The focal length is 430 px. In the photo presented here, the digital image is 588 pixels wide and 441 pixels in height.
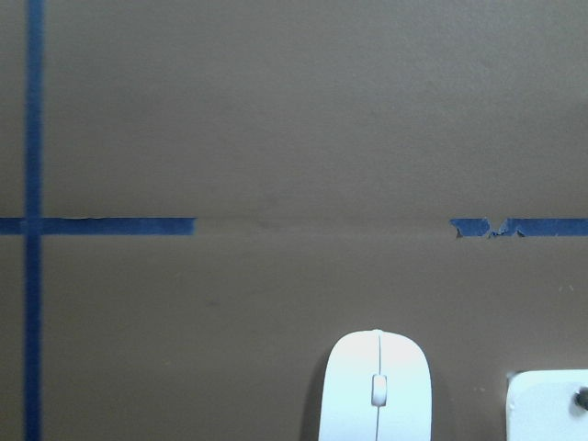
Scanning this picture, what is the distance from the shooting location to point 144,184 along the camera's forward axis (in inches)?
9.42

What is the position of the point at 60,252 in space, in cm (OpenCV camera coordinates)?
(-13.2, 1.6, 24.1)

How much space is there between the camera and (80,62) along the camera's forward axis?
0.782 feet

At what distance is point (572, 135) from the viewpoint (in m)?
0.235

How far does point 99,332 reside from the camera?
9.50 inches

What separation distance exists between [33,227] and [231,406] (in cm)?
15.1

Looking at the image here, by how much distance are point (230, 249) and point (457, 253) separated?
12.6cm

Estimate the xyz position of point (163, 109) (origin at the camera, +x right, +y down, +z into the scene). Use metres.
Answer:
(-0.073, -0.063, 0.238)

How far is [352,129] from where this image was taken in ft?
0.776

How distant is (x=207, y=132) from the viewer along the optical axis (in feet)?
0.781

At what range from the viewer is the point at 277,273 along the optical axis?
239mm

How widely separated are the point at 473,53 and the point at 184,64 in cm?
16.0

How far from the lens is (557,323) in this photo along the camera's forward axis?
0.237 meters

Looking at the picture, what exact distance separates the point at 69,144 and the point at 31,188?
33mm

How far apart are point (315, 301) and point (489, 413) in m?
0.116

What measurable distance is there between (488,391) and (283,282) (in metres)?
0.130

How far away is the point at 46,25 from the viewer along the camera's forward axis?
23.8 centimetres

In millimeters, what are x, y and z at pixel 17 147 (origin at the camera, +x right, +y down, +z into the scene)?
(-156, -43, 240)
